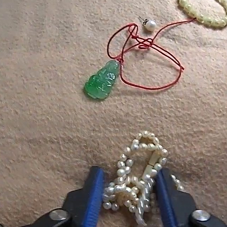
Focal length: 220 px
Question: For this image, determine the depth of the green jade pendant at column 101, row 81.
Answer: 13.6 cm.

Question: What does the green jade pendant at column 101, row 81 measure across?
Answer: 1.5 cm.

